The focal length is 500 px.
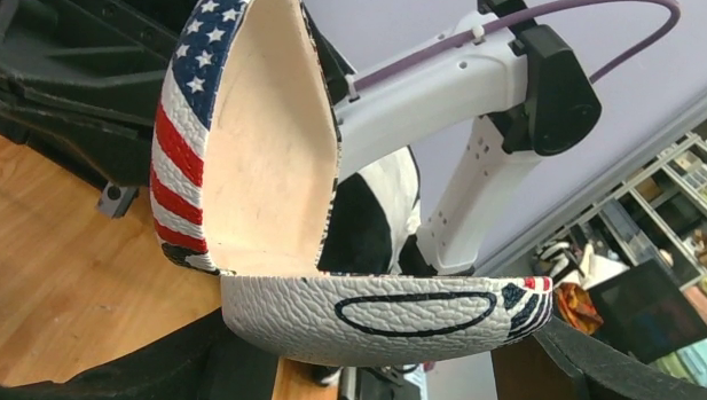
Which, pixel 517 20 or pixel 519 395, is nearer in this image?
pixel 519 395

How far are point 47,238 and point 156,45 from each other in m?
0.271

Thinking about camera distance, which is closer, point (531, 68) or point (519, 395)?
point (519, 395)

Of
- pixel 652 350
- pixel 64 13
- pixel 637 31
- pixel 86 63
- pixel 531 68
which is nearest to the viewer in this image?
pixel 86 63

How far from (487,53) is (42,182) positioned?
1.240ft

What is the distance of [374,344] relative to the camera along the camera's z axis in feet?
0.230

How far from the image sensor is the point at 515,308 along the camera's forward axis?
7.0 cm

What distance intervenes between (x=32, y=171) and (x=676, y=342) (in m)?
3.057

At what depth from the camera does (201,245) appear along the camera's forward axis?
3.44 inches

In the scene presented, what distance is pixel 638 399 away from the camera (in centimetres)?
5.8

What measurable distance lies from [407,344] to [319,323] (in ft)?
0.043

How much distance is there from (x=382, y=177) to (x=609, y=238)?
14.573ft

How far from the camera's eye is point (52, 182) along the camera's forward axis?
446 mm

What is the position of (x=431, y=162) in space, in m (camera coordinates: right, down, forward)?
(0.141, -0.067, 0.885)

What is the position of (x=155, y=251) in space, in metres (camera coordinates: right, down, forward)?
(-0.183, 0.048, 0.473)

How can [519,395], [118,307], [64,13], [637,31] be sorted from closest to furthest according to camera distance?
1. [519,395]
2. [64,13]
3. [118,307]
4. [637,31]

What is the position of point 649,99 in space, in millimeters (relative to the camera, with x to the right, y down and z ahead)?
(497, -170, 796)

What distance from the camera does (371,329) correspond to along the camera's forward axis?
0.226ft

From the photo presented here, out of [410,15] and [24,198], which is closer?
[24,198]

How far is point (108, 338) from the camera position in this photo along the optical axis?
38.3 cm

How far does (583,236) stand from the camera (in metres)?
4.177

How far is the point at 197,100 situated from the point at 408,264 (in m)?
0.519

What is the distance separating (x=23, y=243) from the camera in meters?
0.389
